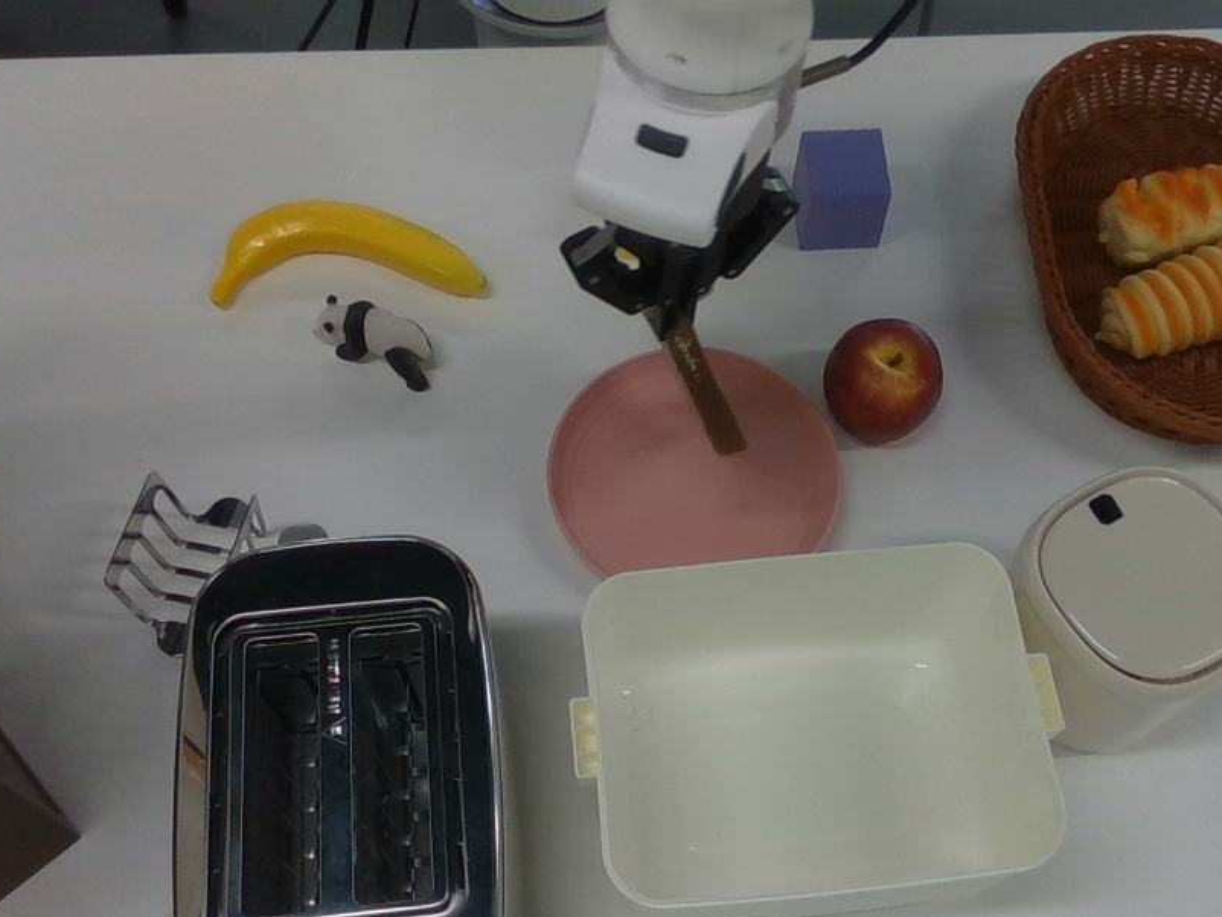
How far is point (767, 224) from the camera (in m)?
0.719
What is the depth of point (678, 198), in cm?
56.3
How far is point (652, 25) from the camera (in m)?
0.546
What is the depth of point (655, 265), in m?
0.719
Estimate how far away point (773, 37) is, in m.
0.547
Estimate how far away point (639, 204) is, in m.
0.566
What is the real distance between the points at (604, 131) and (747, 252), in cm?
18.1
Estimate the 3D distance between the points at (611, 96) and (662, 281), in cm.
15.2
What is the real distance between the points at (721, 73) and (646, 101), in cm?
3.5
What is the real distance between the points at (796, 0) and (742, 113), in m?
0.051
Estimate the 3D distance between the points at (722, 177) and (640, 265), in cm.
17.6
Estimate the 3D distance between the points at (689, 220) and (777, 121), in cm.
7.2
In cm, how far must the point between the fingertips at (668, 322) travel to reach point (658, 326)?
1.5
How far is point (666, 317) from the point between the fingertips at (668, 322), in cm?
2.7
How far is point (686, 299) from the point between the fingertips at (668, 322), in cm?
3.3
